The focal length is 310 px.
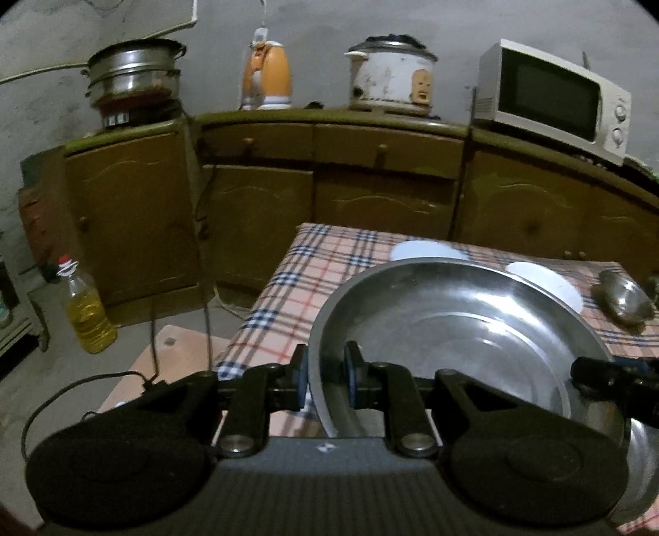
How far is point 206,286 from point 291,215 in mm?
464

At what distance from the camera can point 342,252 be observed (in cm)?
57.2

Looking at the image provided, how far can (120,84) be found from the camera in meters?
0.621

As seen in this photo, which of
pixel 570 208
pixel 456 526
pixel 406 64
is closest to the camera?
pixel 456 526

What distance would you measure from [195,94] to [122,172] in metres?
0.750

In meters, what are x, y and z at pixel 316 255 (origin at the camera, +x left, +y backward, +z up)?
(0.023, -0.552, 0.047)

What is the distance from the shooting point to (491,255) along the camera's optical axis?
0.602m

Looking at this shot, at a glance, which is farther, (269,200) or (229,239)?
(229,239)

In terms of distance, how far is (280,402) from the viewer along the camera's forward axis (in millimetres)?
100

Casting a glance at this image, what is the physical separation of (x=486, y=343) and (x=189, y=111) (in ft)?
5.243

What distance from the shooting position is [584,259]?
67.2 centimetres

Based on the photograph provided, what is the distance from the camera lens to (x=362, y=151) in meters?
0.708

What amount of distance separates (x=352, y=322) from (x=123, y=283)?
101.5 centimetres

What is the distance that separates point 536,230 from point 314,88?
0.989 metres

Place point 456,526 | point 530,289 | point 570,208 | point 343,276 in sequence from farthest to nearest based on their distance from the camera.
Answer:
1. point 570,208
2. point 343,276
3. point 530,289
4. point 456,526

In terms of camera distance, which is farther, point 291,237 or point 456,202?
point 291,237

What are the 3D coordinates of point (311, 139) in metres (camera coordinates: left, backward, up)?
(0.045, -0.726, 0.363)

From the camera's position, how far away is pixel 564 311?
0.621 feet

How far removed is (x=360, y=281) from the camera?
203 mm

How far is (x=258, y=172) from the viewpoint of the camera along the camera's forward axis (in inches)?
32.31

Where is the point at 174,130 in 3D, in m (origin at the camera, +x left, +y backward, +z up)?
(0.462, -0.756, 0.453)

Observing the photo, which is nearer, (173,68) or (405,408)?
(405,408)

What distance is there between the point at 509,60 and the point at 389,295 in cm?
79.8
